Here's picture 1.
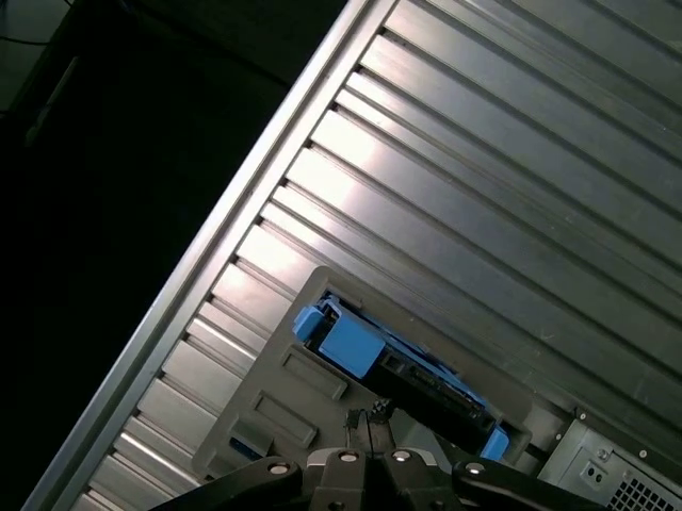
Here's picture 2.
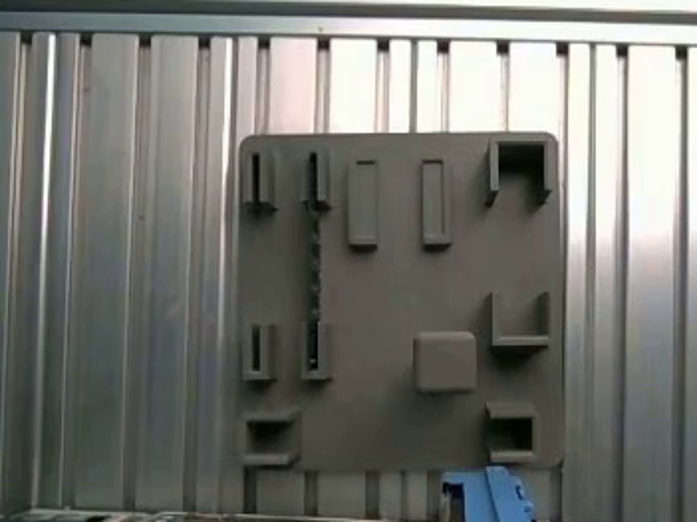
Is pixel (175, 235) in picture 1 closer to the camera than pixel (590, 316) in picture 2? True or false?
false
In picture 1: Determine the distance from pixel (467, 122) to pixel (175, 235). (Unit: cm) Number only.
94.4
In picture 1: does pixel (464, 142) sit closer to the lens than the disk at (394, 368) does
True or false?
false
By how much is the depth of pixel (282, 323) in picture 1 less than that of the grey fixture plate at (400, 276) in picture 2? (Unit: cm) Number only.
15.2
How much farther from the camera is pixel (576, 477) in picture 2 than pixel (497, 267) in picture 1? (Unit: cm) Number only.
12.8
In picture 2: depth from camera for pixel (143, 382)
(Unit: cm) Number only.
52.8
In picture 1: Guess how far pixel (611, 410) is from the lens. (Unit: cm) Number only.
35.4
